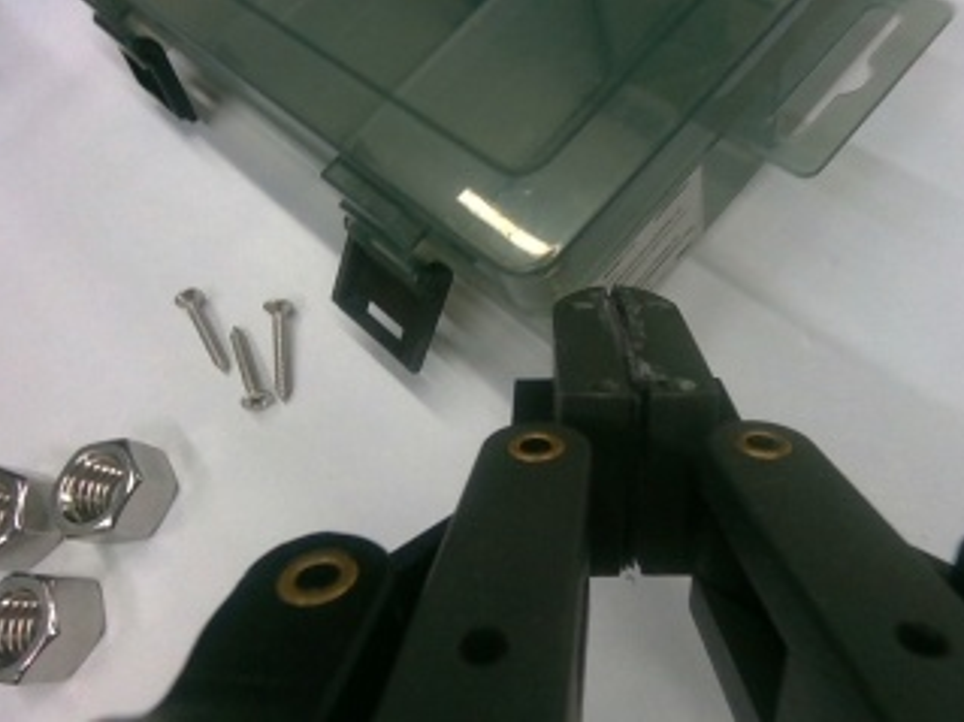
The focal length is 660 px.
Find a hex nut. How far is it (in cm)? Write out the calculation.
Pixel: (34, 629)
Opposite edges: (36, 575), (36, 681)
Apparent span = 681 - 575 = 106 px
True span ≈ 2.0 cm
Depth = focal length × true span / apparent span = 660 × 2.0 / 106 = 12.5 cm
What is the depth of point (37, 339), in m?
0.17
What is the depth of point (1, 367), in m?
0.17
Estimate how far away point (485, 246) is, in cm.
10.3
